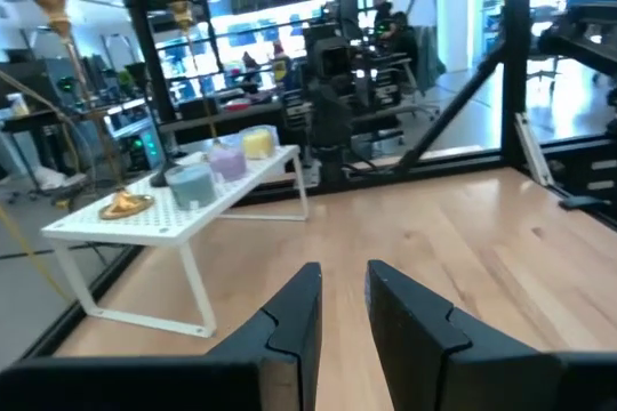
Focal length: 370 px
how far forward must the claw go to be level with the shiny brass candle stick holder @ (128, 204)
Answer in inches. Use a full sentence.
Along the tool axis, the shiny brass candle stick holder @ (128, 204) sits beyond the tool tip by 13.0 inches.

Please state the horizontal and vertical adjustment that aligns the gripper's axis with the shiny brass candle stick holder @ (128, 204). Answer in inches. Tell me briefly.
You'd move 9.0 inches left and 3.7 inches down.

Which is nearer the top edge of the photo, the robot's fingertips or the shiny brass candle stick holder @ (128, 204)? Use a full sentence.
The shiny brass candle stick holder @ (128, 204) is closer to the top edge than the robot's fingertips.

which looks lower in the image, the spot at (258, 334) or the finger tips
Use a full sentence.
In the image, the spot at (258, 334) appears lower than the finger tips.

